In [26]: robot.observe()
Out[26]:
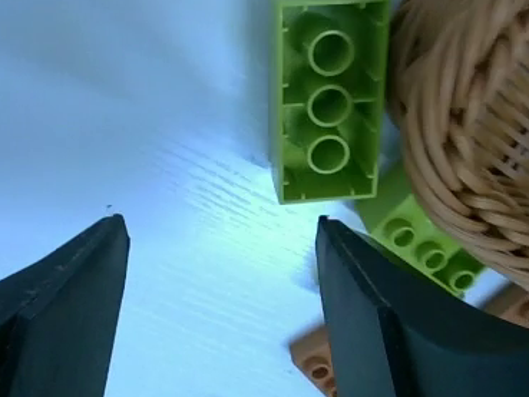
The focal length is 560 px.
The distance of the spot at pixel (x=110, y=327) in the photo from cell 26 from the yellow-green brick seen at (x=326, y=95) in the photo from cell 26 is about 9.0 centimeters.
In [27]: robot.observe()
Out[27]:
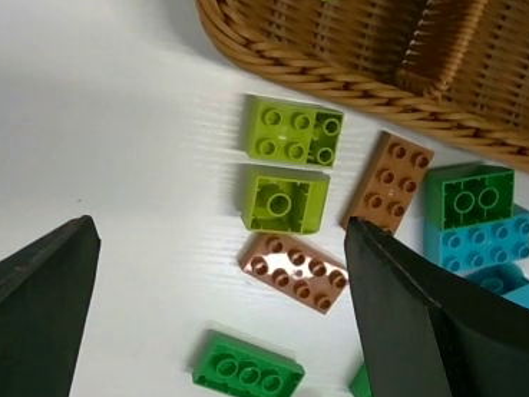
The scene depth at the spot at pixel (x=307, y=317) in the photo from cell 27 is 35.8 centimeters.
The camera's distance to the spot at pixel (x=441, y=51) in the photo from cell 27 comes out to 26.8 centimeters.
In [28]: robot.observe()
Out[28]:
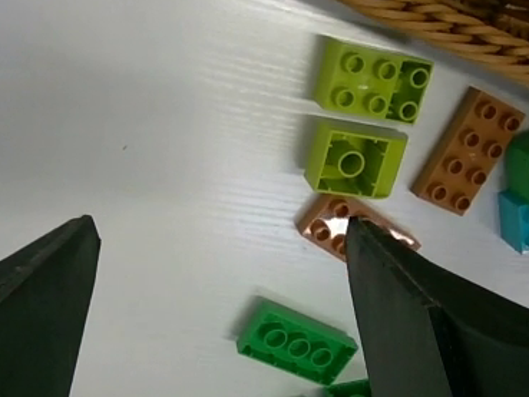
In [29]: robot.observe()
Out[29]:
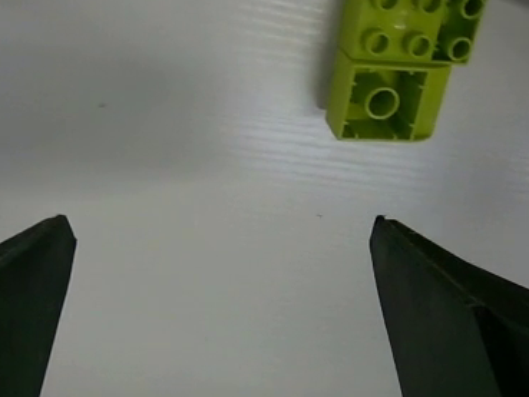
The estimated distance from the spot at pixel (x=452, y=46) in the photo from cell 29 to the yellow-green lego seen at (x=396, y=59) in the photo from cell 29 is 2.1 centimeters.
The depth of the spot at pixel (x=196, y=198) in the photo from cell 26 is 20.1 centimeters.
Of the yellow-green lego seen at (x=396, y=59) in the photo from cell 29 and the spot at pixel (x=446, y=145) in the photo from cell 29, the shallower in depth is the yellow-green lego seen at (x=396, y=59) in the photo from cell 29.
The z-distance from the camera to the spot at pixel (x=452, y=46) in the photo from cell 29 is 20.6 centimeters.
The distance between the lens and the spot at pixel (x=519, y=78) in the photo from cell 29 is 24.1 centimeters.
